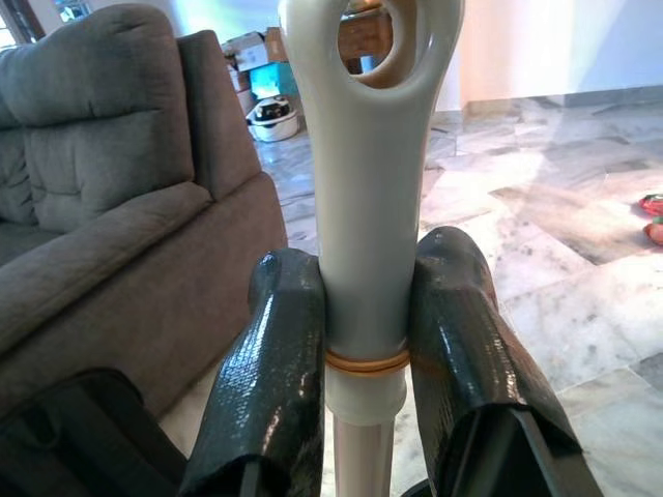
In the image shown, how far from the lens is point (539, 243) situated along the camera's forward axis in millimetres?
1324

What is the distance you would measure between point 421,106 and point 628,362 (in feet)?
3.573

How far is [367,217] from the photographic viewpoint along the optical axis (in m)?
0.075

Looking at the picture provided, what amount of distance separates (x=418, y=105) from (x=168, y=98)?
0.958 meters

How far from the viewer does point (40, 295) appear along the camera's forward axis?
0.777m

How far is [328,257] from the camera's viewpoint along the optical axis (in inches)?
3.27

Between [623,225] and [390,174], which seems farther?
[623,225]

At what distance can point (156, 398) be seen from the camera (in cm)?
93.1

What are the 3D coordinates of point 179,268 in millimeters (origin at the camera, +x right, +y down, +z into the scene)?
(-342, 47, 934)

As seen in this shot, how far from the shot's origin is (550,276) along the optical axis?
3.889 feet

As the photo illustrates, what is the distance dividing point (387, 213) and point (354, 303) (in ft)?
0.066

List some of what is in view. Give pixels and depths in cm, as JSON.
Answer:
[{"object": "pale handle", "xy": [364, 198], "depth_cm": 7.3}]

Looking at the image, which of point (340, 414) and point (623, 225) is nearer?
point (340, 414)

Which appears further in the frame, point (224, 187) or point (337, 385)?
point (224, 187)

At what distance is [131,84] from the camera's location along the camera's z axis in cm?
86.9

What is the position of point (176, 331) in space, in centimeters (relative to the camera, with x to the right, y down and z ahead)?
(-35.5, 19.0, 94.9)

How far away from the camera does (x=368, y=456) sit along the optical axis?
119 mm

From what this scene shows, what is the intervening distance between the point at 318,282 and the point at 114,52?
3.155 feet
